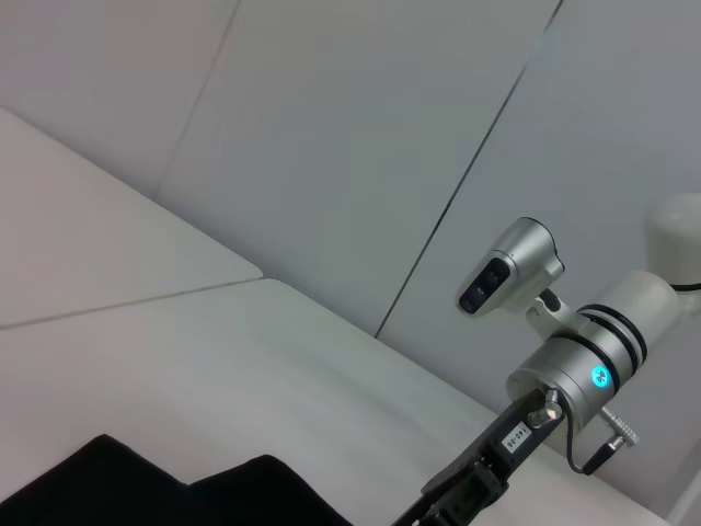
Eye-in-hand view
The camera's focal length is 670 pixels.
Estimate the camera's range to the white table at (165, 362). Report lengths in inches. The distance between the lens and the white table at (165, 362) is 21.5 in.
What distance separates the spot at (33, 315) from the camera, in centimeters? From the viewpoint of this photo, the spot at (33, 315) is 51.2 cm away.
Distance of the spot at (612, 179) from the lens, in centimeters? From the viewpoint of this photo, the spot at (612, 179) is 79.1 cm away.
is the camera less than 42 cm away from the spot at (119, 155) No
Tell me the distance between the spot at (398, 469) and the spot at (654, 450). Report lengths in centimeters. The spot at (398, 469) and the spot at (654, 450) are 39.8 cm apart.
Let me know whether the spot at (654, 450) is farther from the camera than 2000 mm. No
